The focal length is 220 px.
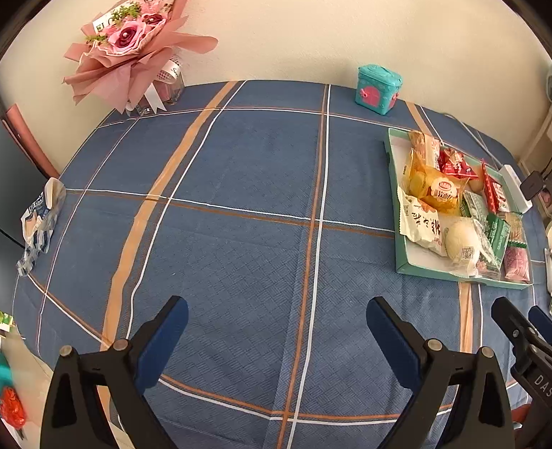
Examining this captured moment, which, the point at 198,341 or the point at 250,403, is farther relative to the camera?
the point at 198,341

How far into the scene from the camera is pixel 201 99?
425 millimetres

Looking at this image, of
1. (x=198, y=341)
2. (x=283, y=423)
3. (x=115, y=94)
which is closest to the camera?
(x=283, y=423)

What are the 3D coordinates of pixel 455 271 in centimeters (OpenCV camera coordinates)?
(19.6, 4.8, 17.8)

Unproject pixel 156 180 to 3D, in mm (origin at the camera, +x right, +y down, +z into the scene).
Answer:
(-184, -71, 300)

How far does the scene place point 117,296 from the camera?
0.689ft

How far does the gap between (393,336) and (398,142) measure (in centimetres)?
33.7

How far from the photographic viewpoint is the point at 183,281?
22.0 centimetres

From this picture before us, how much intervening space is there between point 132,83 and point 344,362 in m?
0.562

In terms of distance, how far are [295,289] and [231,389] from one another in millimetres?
120

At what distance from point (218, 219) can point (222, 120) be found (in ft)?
0.702

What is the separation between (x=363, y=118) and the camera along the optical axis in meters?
0.357

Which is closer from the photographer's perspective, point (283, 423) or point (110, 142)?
point (283, 423)

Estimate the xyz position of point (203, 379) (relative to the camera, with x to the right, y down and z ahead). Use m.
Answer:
(-0.070, 0.148, 0.166)

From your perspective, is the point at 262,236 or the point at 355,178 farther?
the point at 355,178

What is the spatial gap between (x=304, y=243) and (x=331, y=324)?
0.091 m

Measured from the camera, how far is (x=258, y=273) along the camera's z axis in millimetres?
223

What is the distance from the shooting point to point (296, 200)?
0.879 ft

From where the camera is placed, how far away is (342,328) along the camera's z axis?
189 mm

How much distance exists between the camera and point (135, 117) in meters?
0.428

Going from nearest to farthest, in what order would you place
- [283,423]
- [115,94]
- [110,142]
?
1. [283,423]
2. [115,94]
3. [110,142]

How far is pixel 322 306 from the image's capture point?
202mm

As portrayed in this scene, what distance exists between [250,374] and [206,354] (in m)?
0.048
